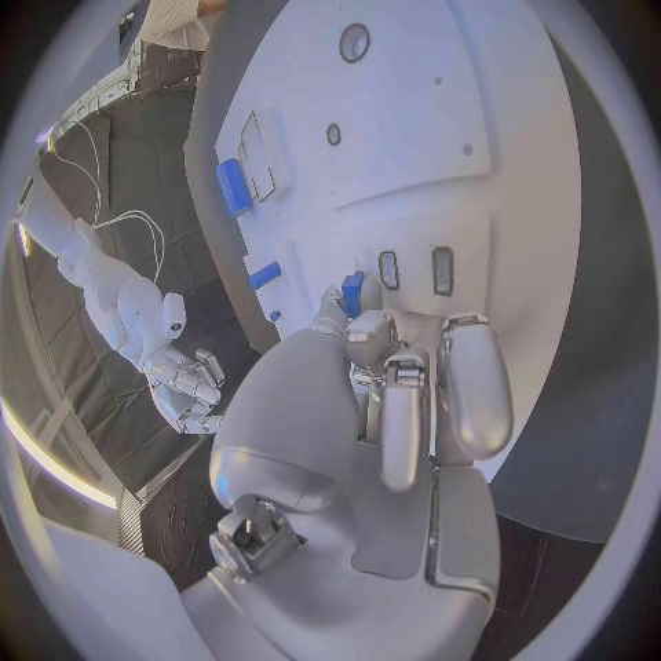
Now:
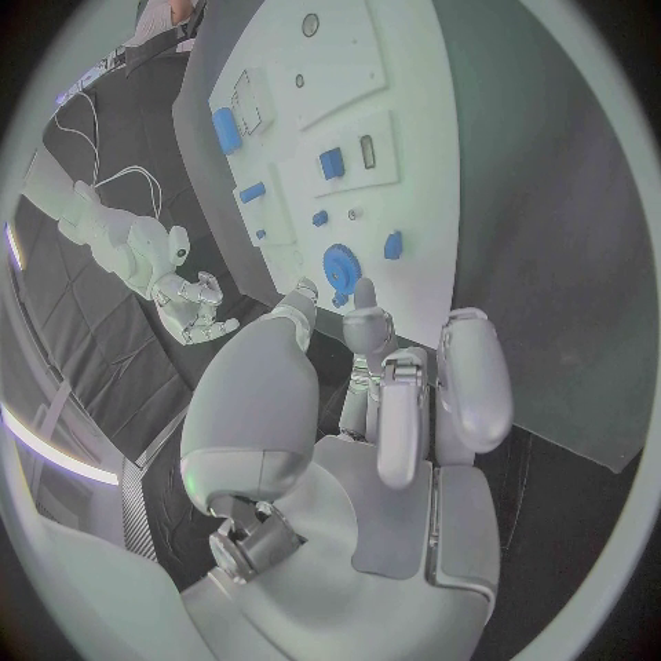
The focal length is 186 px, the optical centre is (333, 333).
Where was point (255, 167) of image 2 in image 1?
[268, 240]
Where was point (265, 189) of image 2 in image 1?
[280, 270]
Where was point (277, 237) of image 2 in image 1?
[295, 326]
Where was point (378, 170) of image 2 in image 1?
[450, 297]
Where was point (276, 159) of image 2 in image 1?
[295, 237]
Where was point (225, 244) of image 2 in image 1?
[235, 302]
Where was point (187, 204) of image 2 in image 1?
[200, 248]
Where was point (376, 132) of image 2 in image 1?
[458, 245]
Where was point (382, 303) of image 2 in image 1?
hidden
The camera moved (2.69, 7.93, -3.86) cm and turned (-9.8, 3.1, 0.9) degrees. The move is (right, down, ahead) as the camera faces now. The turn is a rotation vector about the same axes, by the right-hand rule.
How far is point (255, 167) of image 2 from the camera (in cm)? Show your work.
Same point in image 1: (268, 240)
Lens distortion: too large to triangulate
Depth by eye ~ 24.0 cm
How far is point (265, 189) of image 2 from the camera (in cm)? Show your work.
Same point in image 1: (280, 270)
Lens distortion: too large to triangulate
Depth by eye ~ 24.1 cm
